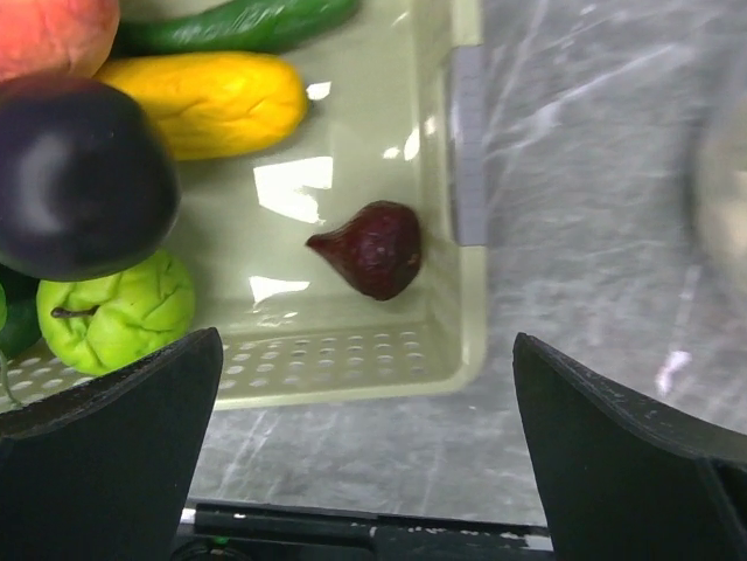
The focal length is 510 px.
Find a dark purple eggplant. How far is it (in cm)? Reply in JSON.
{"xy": [56, 178], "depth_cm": 16.6}
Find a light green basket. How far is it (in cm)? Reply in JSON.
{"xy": [325, 345], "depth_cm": 27.2}
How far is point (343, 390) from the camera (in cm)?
22.4
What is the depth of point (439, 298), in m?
0.264
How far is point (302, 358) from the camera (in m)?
0.258
